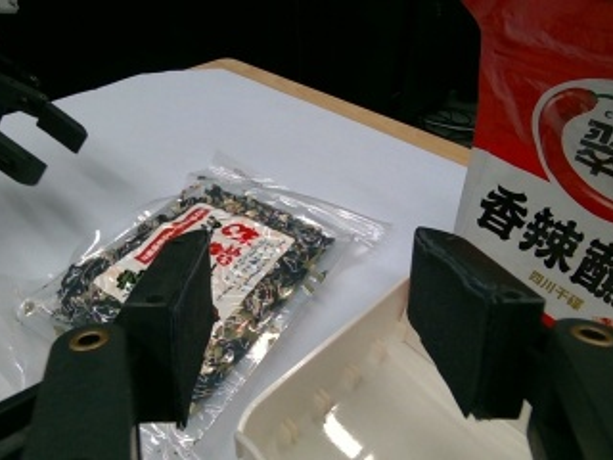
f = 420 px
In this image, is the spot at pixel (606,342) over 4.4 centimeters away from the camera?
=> Yep.
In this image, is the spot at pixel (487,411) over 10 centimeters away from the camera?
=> Nope.
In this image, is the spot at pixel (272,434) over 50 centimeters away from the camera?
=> Nope.
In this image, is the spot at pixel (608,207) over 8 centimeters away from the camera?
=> Yep.
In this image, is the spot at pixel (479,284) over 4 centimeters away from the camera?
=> Yep.
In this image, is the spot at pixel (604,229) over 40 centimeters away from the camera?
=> Nope.
